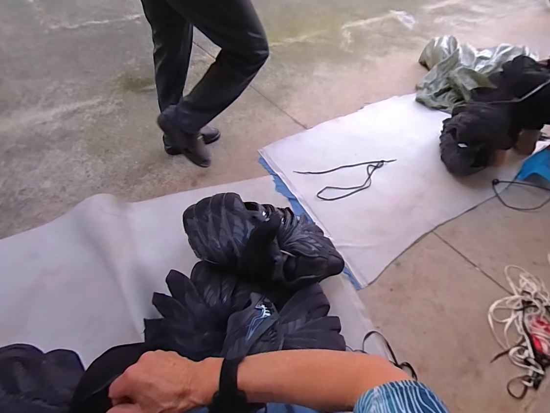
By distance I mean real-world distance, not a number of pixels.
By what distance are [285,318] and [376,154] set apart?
3.234ft

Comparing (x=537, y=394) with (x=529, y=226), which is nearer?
(x=537, y=394)

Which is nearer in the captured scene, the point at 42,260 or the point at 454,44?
the point at 42,260

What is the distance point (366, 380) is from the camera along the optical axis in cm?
27.5

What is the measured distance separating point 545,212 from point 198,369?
164.1 centimetres

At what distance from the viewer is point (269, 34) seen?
7.380 feet

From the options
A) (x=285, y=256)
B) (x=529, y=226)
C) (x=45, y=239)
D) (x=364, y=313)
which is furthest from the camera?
(x=529, y=226)

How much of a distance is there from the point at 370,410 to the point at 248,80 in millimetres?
931

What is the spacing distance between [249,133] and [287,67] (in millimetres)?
819

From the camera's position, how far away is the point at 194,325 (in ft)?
2.25

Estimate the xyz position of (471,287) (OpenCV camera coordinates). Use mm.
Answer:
(727, 301, 1006)

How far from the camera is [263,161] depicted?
1286 mm

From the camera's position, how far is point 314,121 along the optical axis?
155.1 cm

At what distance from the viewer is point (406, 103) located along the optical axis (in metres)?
1.74

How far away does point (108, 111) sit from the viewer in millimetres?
1479

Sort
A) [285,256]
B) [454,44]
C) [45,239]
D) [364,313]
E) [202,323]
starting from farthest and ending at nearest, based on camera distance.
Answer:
1. [454,44]
2. [45,239]
3. [364,313]
4. [285,256]
5. [202,323]

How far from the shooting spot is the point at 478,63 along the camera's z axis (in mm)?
1942

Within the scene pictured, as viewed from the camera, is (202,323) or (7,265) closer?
(202,323)

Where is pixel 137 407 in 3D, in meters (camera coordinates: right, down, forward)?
(-0.160, 0.234, 0.317)

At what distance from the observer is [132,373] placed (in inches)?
12.50

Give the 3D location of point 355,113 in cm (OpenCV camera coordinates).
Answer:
(48.0, -55.9, 163.6)

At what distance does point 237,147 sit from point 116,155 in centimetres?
54.4

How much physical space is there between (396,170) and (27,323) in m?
1.51
